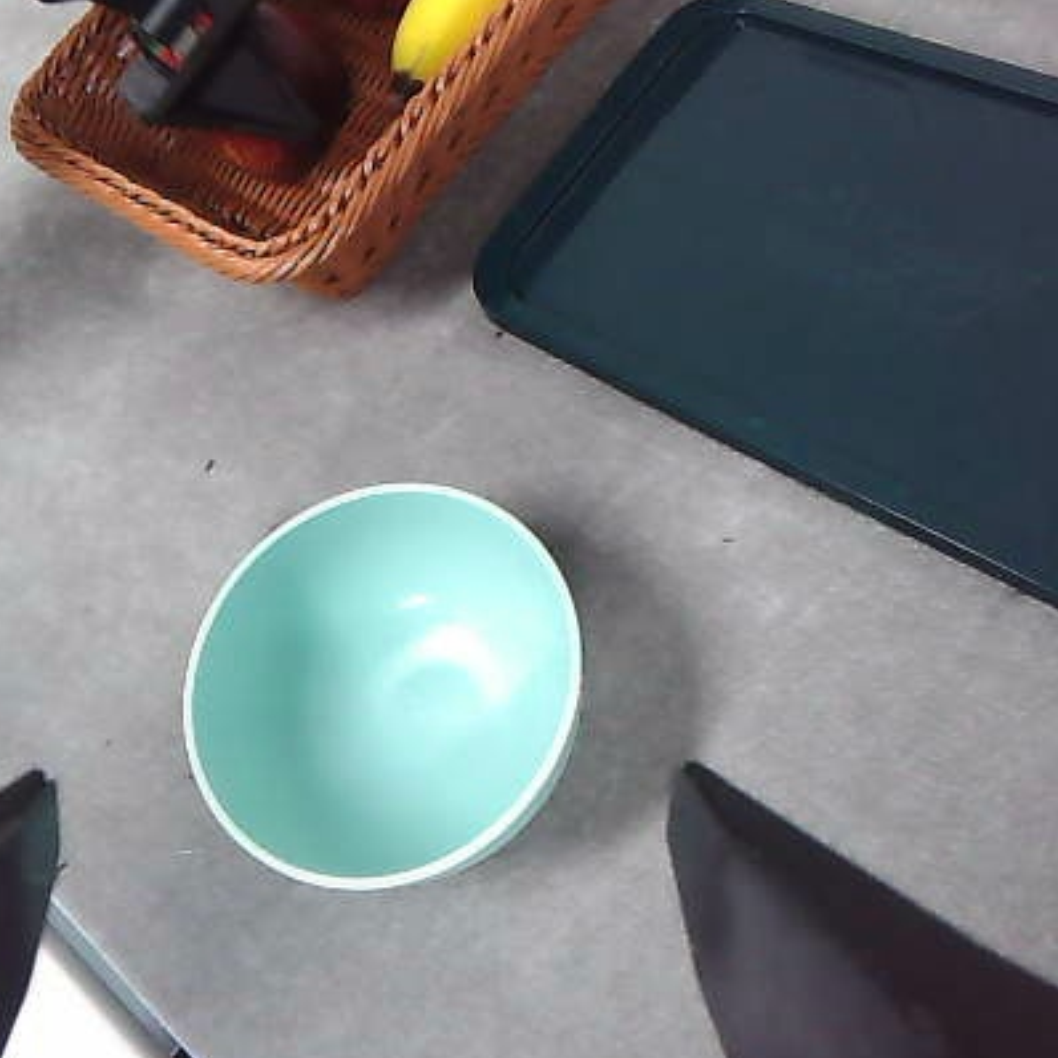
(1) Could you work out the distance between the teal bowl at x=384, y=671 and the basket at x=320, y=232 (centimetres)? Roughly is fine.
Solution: 15
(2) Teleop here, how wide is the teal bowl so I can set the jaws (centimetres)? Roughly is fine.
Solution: 11
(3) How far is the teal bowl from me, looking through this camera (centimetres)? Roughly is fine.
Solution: 39
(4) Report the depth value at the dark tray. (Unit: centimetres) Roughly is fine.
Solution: 40
